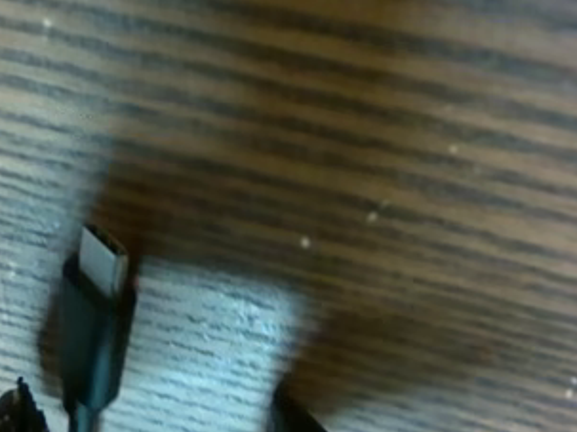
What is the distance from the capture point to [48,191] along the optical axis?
3.15 inches

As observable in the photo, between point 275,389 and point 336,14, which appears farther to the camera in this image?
point 275,389

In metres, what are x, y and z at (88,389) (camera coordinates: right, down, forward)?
(-0.030, 0.026, 0.090)

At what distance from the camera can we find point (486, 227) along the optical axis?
0.082m

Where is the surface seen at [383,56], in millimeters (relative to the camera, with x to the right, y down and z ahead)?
(10, -18, 72)

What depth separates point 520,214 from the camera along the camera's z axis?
0.267 feet

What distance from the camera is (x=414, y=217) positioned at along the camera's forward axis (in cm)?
8.2

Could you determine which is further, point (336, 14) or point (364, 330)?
point (364, 330)

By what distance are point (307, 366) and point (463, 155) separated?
0.038 metres

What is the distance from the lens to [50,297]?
0.292 feet

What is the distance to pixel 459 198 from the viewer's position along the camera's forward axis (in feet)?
0.264

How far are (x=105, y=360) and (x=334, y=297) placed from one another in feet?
0.111

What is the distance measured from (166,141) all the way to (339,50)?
0.077ft

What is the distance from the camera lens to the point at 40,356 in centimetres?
9.5

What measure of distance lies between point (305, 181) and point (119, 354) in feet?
0.125

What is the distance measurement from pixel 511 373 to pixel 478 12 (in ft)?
0.167

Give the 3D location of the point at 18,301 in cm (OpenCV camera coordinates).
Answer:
(-4.1, 1.3, 9.0)

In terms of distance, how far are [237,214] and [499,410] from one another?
49 millimetres

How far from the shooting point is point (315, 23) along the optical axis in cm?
7.0

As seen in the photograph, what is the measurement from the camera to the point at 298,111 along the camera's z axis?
0.075 metres
